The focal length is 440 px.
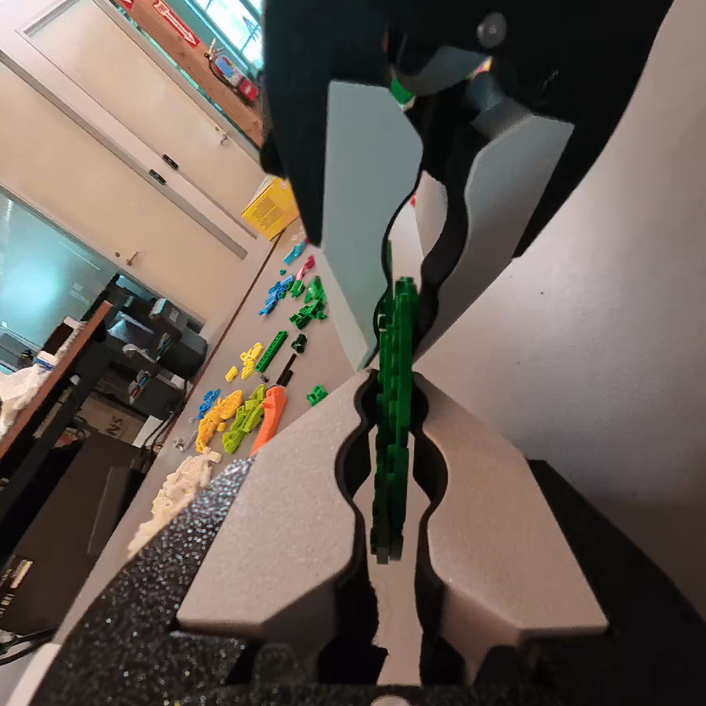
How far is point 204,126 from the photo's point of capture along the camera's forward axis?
5173mm

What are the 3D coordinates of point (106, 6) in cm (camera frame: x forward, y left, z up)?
(479.8, 221.7, 308.8)

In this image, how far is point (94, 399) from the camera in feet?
12.101

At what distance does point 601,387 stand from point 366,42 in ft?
0.412

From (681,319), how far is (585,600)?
126 mm

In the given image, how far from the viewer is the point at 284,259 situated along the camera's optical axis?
62.4cm

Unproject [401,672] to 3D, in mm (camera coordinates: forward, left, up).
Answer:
(138, -17, -113)

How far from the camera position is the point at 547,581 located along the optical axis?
62 mm

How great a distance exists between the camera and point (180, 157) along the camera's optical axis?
486.3 cm

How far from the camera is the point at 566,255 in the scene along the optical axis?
212 millimetres

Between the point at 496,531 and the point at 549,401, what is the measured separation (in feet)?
0.350

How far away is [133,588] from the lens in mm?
66

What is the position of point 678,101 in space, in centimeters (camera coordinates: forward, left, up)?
(22.1, -15.9, 11.8)

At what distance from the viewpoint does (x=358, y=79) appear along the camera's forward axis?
108mm

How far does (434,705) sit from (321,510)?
0.039 meters

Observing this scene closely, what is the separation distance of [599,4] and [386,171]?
0.181ft

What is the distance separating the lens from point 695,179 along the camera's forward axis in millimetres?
181
